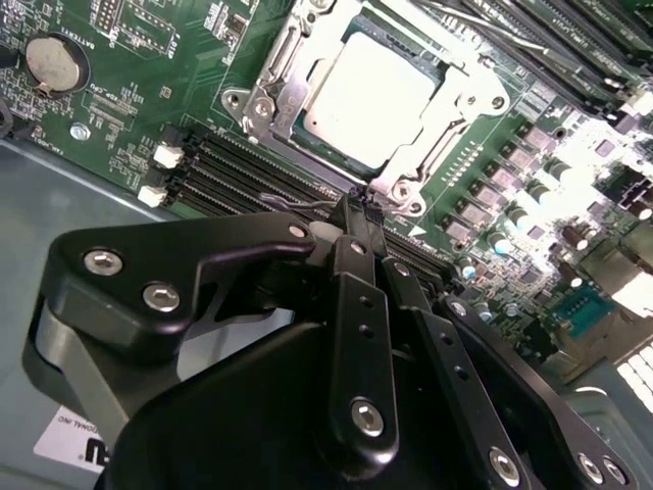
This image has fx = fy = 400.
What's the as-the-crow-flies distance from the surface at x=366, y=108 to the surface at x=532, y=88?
6.8 centimeters
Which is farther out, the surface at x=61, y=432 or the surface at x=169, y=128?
The surface at x=169, y=128
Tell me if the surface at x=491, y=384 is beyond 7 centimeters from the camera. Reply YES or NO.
YES
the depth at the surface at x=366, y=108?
16.1 centimeters
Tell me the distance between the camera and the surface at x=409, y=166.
17.4 centimeters
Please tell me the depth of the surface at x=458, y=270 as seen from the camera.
20.4 centimeters
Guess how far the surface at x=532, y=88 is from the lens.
16.3 centimeters
